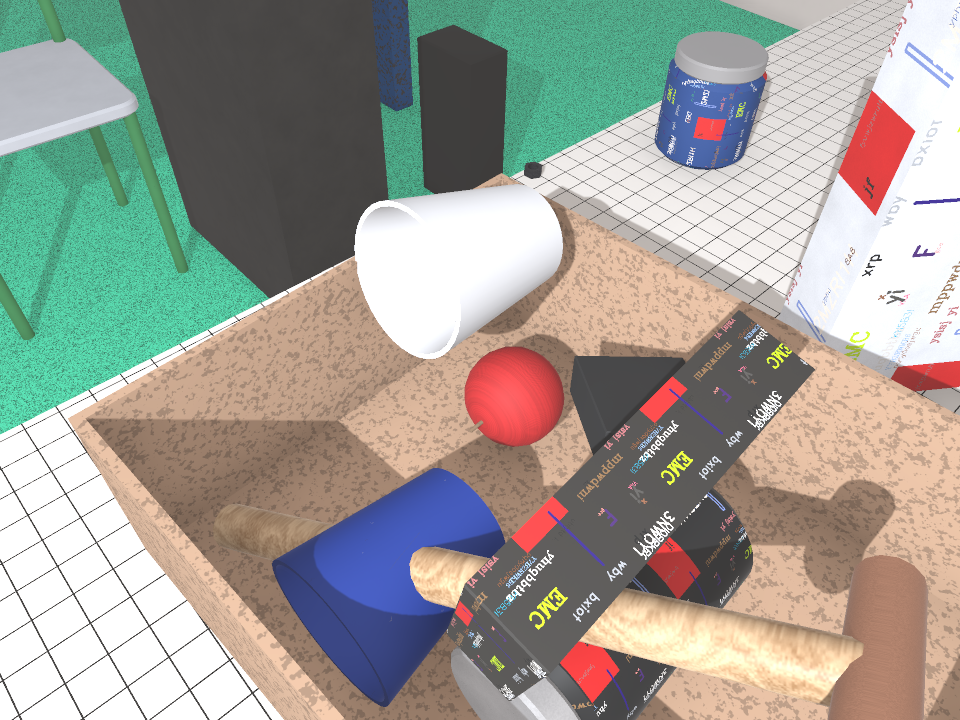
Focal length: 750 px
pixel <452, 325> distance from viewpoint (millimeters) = 444
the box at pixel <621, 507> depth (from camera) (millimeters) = 259
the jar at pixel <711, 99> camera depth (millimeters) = 677
